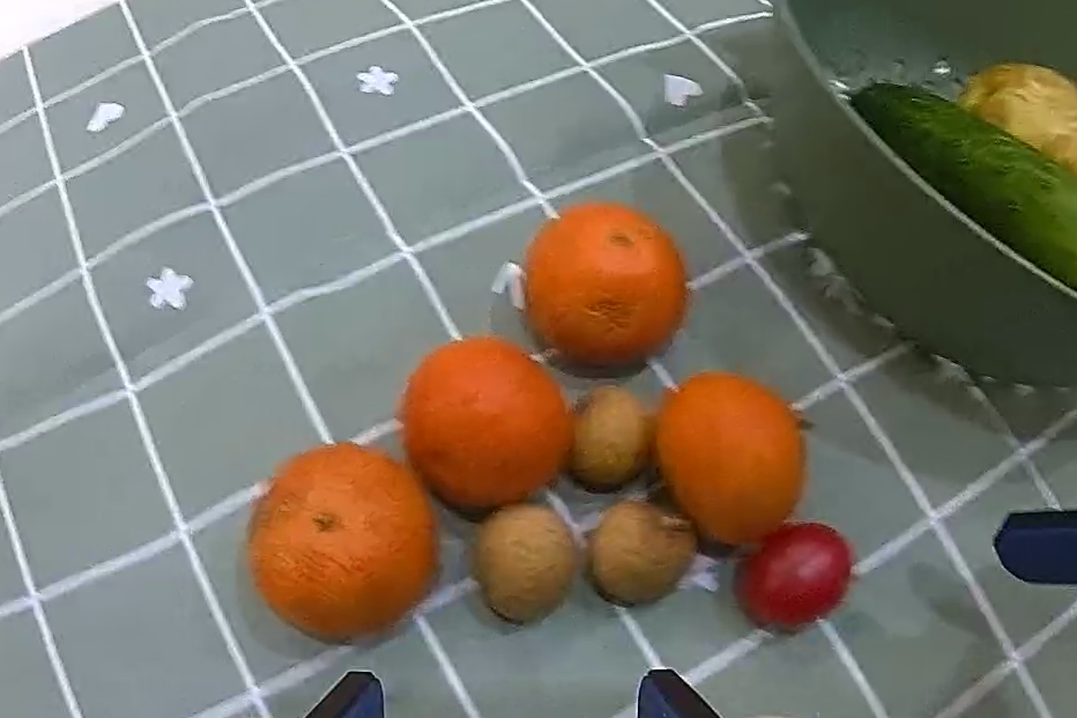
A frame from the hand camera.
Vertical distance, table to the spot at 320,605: 3 cm
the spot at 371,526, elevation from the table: 3 cm
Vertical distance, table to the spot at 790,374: 0 cm
